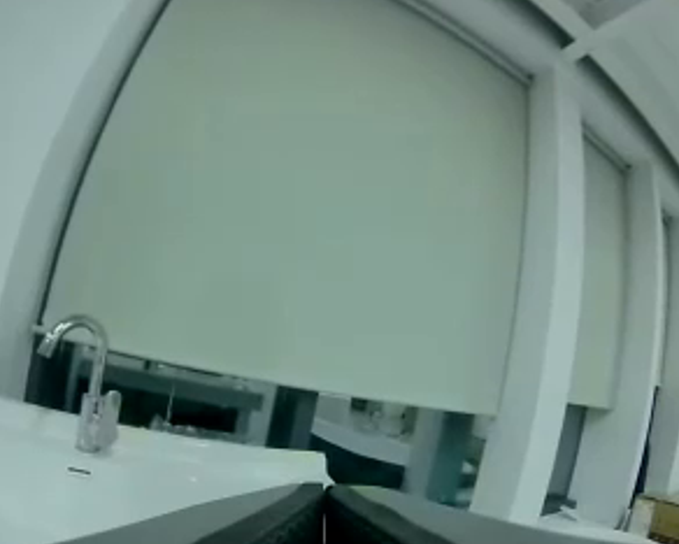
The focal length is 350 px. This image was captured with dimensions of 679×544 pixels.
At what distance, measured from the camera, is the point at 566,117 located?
1440 millimetres

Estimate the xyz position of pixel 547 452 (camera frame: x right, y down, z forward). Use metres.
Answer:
(0.800, 0.661, 1.123)

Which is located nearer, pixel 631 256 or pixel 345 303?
pixel 345 303

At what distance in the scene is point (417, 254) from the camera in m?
1.16

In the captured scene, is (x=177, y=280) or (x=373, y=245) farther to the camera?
(x=373, y=245)

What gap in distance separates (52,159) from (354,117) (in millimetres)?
873

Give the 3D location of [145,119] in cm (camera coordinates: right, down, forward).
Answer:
(-52.3, -43.1, 86.0)

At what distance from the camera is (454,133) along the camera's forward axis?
1.30m

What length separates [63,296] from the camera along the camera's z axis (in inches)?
28.65

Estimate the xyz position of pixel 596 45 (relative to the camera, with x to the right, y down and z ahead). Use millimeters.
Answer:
(1247, -1133, 1385)

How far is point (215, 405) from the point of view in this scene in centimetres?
134.6

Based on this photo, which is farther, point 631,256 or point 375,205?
point 631,256

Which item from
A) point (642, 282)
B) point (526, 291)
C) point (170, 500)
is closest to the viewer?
point (170, 500)

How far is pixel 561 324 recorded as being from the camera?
122.1 centimetres

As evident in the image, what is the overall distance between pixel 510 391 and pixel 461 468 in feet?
1.78

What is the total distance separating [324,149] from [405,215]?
0.34 m

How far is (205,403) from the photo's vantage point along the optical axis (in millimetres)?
1335

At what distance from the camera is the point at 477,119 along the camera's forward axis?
1373 mm

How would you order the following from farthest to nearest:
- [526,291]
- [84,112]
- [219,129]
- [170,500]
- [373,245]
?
[526,291] → [373,245] → [219,129] → [84,112] → [170,500]

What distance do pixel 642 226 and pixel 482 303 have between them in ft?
4.96

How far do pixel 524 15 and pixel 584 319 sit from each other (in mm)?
1492

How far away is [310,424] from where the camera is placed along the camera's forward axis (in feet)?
3.19

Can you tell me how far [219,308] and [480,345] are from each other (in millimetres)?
922
